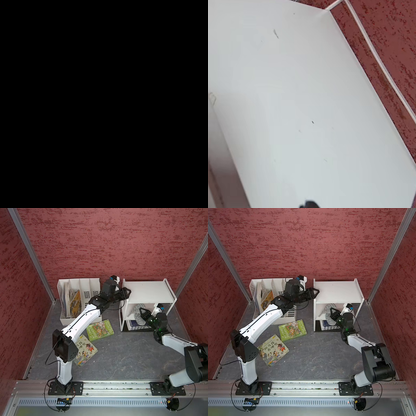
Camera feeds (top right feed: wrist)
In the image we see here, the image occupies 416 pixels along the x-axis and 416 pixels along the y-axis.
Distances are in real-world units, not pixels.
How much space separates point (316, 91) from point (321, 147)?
0.148 feet

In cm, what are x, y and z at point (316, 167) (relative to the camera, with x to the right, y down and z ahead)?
(0.0, 3.5, 18.0)

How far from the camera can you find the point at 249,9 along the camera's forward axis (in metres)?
0.188

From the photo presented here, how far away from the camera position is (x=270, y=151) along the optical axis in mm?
147

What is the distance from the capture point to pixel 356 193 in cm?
21.0

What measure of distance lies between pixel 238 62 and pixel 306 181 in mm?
73

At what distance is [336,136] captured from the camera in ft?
0.727

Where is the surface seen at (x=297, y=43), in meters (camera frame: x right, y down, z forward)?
(-0.013, -0.048, 0.233)

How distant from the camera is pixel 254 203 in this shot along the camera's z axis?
0.404 ft

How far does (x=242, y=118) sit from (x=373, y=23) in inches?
20.81

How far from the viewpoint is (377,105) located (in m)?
0.343

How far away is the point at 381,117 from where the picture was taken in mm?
332

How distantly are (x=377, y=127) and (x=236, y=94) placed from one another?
196 millimetres

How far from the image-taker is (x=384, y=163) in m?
0.280

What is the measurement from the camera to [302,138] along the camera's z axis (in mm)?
180

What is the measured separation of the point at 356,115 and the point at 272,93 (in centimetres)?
12.3

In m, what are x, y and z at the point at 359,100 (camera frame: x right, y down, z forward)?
(0.043, -0.005, 0.299)
